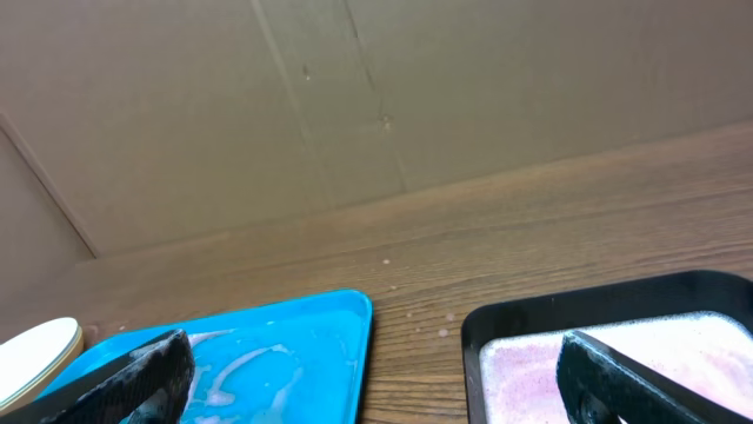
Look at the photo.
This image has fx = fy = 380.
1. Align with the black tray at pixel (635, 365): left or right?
right
